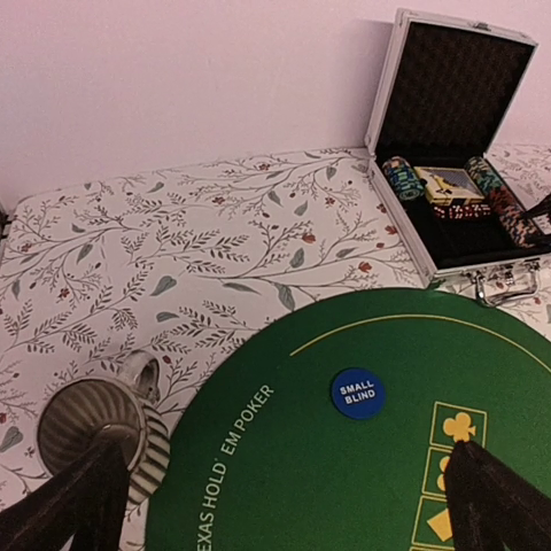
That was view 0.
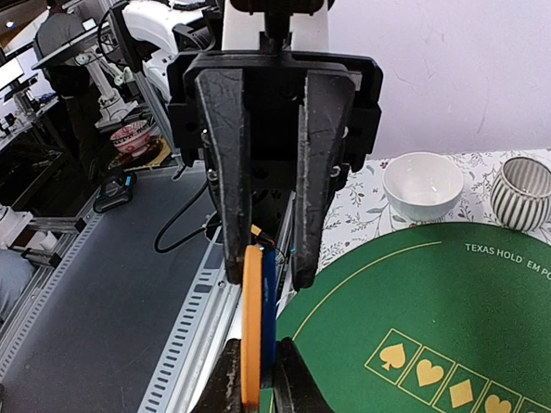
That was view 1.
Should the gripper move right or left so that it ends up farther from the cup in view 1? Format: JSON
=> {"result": "left"}
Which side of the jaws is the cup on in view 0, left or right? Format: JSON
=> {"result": "left"}
